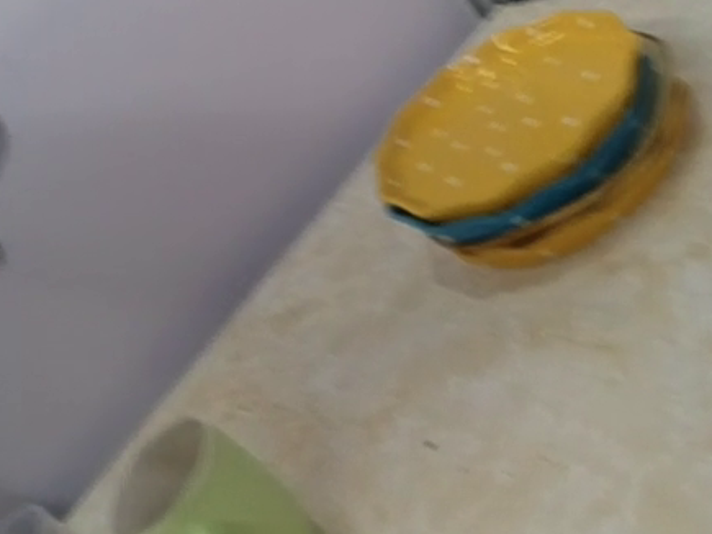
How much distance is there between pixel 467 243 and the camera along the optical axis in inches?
19.90

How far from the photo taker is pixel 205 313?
798mm

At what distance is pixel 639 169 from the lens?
46.6 centimetres

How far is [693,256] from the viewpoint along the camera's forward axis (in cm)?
42.7

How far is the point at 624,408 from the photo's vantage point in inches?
15.36

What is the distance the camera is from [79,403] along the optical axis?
2.451ft

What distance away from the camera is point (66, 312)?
731 millimetres

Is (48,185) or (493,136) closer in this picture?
(493,136)

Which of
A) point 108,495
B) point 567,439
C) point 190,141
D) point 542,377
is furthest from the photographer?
point 190,141

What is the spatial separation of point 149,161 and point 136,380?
20.5 centimetres

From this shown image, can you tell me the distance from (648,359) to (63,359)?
53.2 cm

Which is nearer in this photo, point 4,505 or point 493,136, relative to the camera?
point 493,136

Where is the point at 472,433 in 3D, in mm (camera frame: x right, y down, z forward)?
(64, 91, 451)

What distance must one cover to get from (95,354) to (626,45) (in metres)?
0.527

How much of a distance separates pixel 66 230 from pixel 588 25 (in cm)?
47.0

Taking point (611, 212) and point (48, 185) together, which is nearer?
point (611, 212)

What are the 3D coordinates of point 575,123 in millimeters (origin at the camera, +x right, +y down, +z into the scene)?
(132, -86, 489)

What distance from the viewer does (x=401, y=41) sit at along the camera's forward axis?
0.866 m

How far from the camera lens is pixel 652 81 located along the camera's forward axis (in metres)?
0.484

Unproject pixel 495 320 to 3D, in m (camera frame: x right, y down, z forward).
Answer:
(0.085, 0.033, 0.505)

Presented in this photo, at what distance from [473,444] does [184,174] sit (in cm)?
43.5

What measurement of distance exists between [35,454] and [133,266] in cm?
19.7

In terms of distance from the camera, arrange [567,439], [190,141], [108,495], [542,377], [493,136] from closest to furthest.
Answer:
1. [567,439]
2. [542,377]
3. [493,136]
4. [108,495]
5. [190,141]
